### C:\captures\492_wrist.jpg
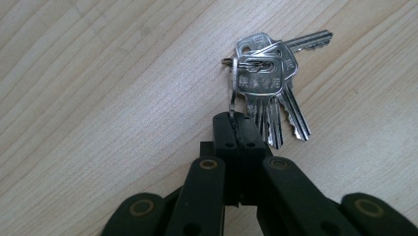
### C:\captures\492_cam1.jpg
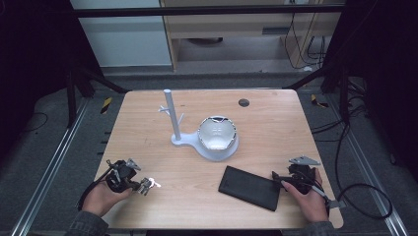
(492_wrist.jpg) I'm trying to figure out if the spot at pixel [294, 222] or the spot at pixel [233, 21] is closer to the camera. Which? the spot at pixel [294, 222]
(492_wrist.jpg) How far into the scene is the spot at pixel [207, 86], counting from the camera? approximately 11.4 cm
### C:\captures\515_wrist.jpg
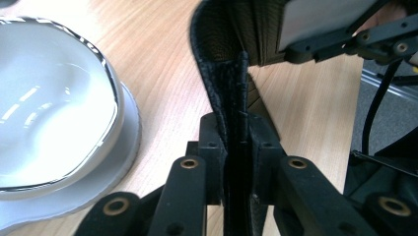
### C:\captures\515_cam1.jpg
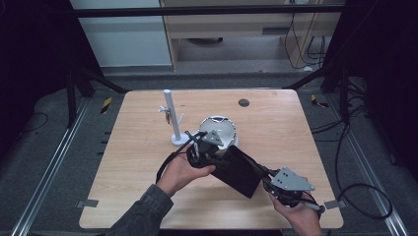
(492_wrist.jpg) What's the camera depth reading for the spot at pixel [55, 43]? approximately 11.5 cm
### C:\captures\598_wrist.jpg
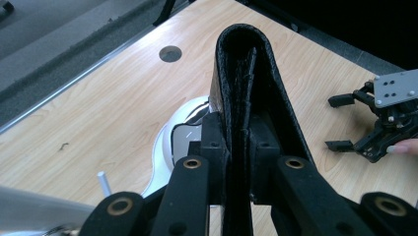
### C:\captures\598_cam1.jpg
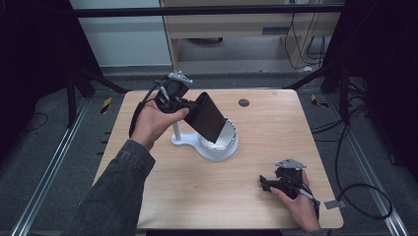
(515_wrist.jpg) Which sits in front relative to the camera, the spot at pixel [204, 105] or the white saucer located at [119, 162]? the white saucer located at [119, 162]
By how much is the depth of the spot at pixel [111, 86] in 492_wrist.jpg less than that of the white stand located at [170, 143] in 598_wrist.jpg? 14.6 cm
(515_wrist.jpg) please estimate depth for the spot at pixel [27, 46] approximately 17.3 cm
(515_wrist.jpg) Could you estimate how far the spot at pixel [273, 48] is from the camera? approximately 14.1 cm
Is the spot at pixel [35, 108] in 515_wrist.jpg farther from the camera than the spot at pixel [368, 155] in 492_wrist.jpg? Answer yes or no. yes
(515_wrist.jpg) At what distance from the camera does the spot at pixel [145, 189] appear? approximately 21.5 cm
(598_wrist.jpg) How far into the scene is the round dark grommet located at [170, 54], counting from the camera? approximately 46.5 cm
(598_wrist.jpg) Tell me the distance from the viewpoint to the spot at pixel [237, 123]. approximately 9.2 cm
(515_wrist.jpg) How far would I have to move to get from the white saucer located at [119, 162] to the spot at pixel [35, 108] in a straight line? approximately 10.0 cm
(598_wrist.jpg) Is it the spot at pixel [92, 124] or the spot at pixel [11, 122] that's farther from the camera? the spot at pixel [11, 122]
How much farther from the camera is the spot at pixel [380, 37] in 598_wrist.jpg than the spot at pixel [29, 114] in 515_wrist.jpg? 95.1 cm
